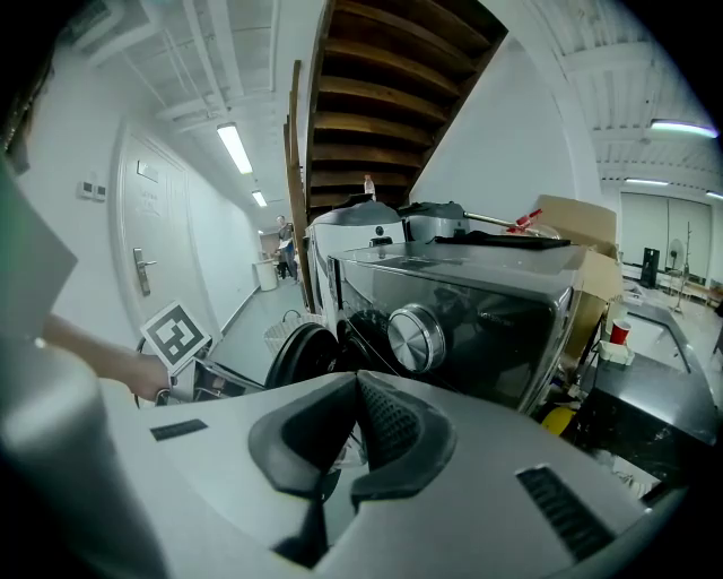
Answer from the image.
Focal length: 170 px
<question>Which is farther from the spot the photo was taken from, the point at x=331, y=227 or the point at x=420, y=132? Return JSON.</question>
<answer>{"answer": "point at x=420, y=132"}</answer>
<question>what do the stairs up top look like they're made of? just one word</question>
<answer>wood</answer>
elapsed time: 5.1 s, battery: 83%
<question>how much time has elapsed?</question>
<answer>5.1 seconds have elapsed.</answer>
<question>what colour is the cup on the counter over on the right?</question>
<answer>the cup is red.</answer>
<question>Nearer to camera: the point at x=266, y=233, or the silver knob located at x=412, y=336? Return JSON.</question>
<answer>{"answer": "silver knob located at x=412, y=336"}</answer>
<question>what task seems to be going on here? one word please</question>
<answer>manipulation</answer>
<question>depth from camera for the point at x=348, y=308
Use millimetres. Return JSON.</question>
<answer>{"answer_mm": 370}</answer>
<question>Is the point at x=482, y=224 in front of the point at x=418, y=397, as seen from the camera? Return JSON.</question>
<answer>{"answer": false}</answer>
